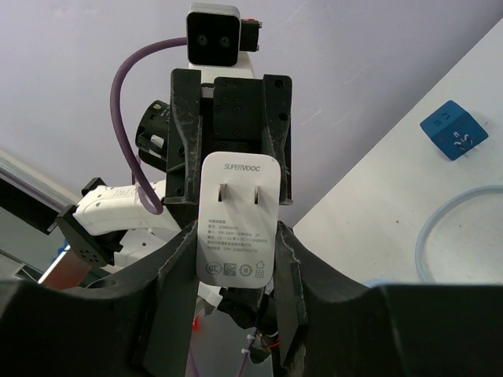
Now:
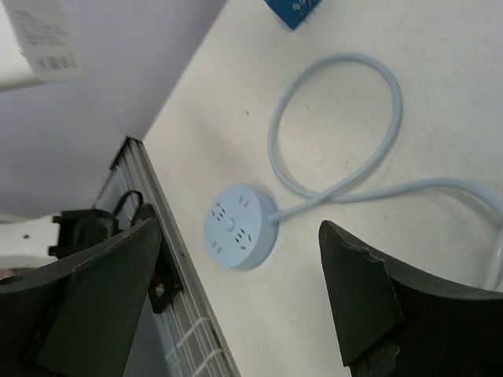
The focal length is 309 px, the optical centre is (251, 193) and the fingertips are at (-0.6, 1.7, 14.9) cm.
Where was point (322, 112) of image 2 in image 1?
[476, 232]
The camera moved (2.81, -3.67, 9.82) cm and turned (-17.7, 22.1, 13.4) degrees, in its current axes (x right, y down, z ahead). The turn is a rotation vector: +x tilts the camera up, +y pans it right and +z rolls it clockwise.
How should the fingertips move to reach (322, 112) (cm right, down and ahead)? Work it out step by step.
Match in image 1: (476, 232)
Lens distortion: small
Without the rotation = (476, 232) rotated by (17.7, -22.1, -13.4) degrees = (324, 104)
Disparity in y = 104 - 112 = -8 px, too small to triangulate
Depth by eye ≈ 35.0 cm
Right of the camera = (x - centre x) × depth / focal length = (322 - 251) × 35.0 / 309 = 8.0 cm
Down from the camera = (y - centre y) × depth / focal length = (112 - 193) × 35.0 / 309 = -9.2 cm
Offset = (right, down, depth) - fingertips = (8.0, -9.2, 35.0) - (-0.6, 1.7, 14.9) = (8.6, -10.9, 20.1) cm
Between the fingers? no
